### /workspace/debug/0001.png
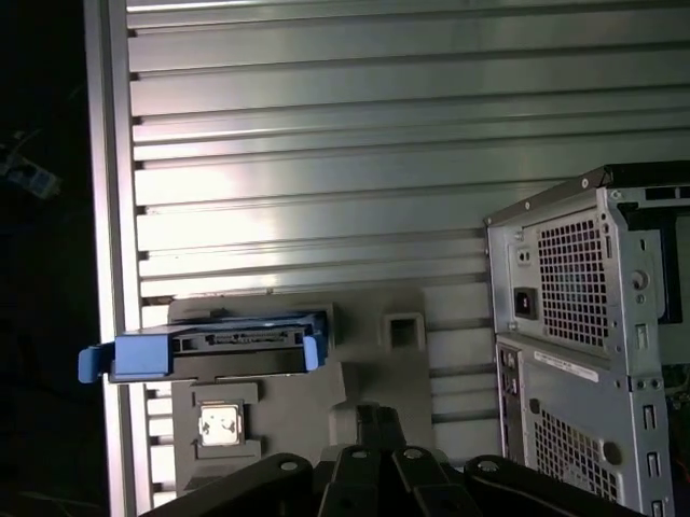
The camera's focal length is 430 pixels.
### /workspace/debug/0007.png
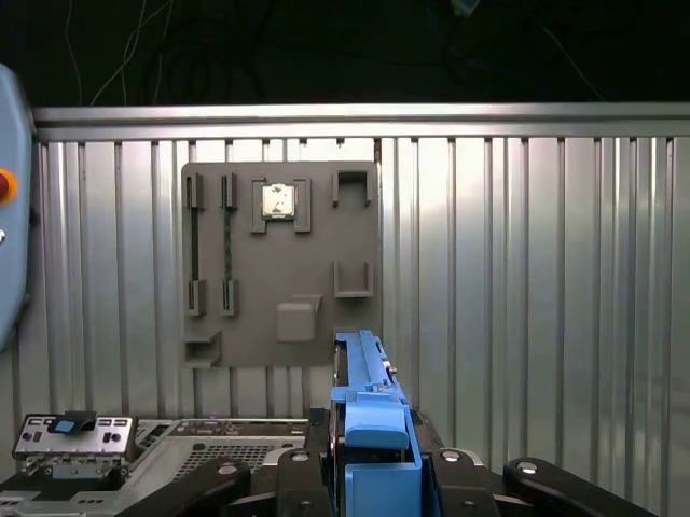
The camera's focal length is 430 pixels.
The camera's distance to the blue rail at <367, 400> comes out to 13.3 centimetres.
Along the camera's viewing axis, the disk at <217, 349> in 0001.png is 21.3 centimetres out.
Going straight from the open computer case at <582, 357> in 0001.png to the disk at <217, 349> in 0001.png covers 20.5 centimetres.
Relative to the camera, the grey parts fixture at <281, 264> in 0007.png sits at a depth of 45.1 centimetres.
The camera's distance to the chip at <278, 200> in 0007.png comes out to 43.9 centimetres.
